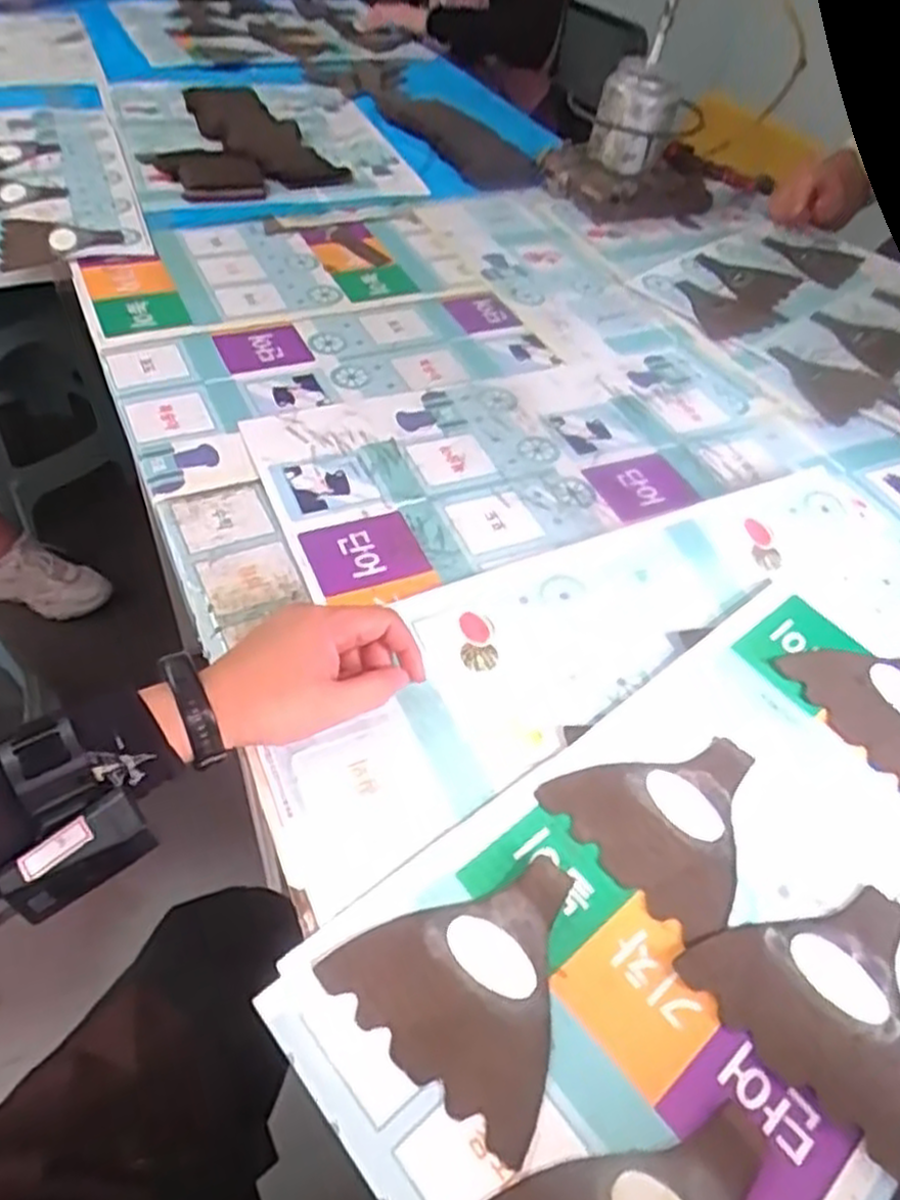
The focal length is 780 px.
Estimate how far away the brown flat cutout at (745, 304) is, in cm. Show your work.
Endpoints: (681, 293), (784, 316)
True size ≈ 12.3 cm
Apparent size = sqrt((784 - 681)^2 + (316 - 293)^2) = 106 px
Depth = focal length * true size / apparent size = 780 * 12.3 / 106 = 90.5 cm
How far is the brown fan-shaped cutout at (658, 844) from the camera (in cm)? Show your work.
Endpoints: (535, 792), (735, 792)
True size ≈ 11.8 cm
Apparent size = 735 - 535 = 200 px
Depth = focal length * true size / apparent size = 780 * 11.8 / 200 = 46.0 cm
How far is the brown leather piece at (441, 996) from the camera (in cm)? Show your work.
Endpoints: (518, 876), (516, 1172)
True size ≈ 15.0 cm
Apparent size = sqrt((518 - 516)^2 + (1172 - 876)^2) = 296 px
Depth = focal length * true size / apparent size = 780 * 15.0 / 296 = 39.5 cm
